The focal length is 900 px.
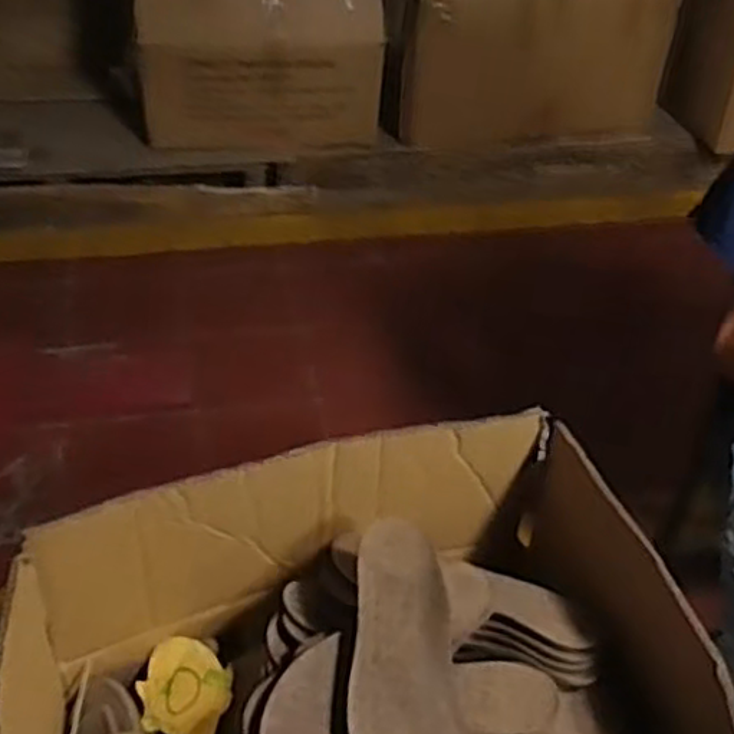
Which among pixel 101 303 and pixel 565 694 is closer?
pixel 565 694

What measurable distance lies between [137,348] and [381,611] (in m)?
1.010

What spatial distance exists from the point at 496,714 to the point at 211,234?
57.32 inches

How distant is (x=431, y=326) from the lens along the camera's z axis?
190.8 cm

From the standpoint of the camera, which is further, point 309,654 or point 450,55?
point 450,55

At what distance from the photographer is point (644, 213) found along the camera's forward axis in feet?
6.957

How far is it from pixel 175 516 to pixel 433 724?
280 mm

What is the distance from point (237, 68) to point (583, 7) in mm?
746

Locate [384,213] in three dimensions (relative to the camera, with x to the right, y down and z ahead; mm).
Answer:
(40, -358, 2112)

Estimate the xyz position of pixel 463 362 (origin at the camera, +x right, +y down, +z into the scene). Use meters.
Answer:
(0.206, -0.009, 1.929)

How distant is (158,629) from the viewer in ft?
2.914

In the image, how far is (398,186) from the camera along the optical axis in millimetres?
2089

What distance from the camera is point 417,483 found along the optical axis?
89.3cm

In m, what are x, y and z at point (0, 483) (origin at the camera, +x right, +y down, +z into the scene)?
(-0.548, 0.174, 1.352)

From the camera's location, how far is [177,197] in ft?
6.454

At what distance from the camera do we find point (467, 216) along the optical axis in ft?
7.008

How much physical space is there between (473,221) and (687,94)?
22.82 inches

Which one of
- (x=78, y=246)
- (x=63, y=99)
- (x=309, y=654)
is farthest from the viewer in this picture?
(x=63, y=99)

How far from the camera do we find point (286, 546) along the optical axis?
2.936 ft

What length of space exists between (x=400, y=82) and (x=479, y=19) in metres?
0.210

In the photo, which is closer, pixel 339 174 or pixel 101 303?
pixel 101 303

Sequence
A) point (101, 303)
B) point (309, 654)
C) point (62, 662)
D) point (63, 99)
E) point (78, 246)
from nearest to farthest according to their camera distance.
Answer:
point (309, 654) → point (62, 662) → point (101, 303) → point (78, 246) → point (63, 99)

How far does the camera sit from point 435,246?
192.6 centimetres
